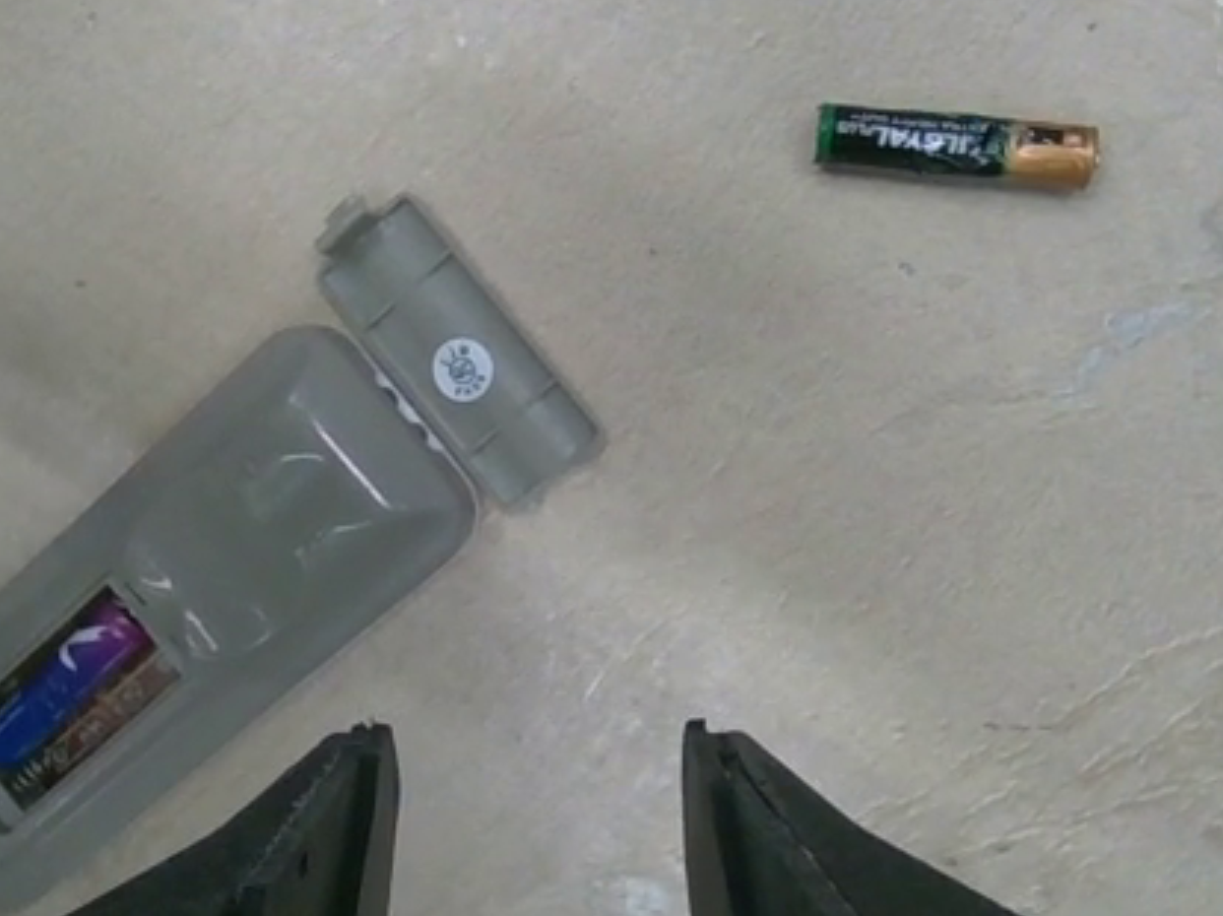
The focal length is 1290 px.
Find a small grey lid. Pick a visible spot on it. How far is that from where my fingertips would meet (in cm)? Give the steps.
Where the fingertips would meet: at (539, 724), depth ≈ 14.8 cm
Small grey lid: at (450, 347), depth ≈ 22.9 cm
Ahead = object depth - fingertip depth = 22.9 - 14.8 = 8.1 cm
Right of the fingertips ≈ -1.7 cm
Down from the fingertips ≈ -5.3 cm
Total distance = √(ahead² + right² + down²) = √(8.1² + (-1.7)² + (-5.3)²) = 9.8 cm
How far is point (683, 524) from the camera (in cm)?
22.7
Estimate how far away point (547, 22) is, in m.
0.217
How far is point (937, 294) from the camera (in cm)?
21.2
